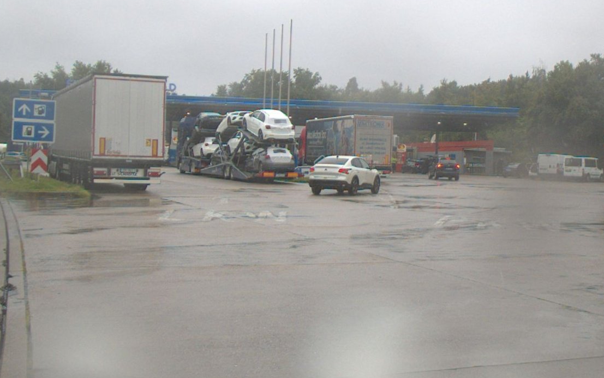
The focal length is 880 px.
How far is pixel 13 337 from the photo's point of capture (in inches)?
286

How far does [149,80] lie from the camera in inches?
1246

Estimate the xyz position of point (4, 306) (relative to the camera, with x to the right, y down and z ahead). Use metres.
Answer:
(-2.85, 1.07, 8.71)

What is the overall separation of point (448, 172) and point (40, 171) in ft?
132

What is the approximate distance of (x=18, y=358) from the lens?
21.6 ft

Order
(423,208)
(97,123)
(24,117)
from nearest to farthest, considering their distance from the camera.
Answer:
(423,208)
(97,123)
(24,117)

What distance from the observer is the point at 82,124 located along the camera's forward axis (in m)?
33.9

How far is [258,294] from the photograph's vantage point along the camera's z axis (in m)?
9.54

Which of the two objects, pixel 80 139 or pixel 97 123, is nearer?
pixel 97 123

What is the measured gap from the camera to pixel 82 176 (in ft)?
100

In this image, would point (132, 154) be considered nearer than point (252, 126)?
Yes

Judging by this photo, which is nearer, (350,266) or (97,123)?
(350,266)

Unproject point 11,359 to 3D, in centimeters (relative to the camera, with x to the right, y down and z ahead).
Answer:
(-210, 117, 657)

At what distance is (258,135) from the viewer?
152 feet

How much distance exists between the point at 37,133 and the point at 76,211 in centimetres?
416

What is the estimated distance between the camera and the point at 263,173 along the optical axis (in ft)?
148

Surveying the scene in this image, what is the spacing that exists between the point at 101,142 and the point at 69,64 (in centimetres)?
421

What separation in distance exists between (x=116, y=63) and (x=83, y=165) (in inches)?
143

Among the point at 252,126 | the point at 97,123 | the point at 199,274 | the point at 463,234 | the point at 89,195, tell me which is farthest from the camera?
the point at 252,126

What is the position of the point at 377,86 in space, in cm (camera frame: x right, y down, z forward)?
(471, -613, 5473)

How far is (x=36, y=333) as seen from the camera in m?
7.44

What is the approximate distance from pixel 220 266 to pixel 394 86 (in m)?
44.3

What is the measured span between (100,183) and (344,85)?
26020 mm
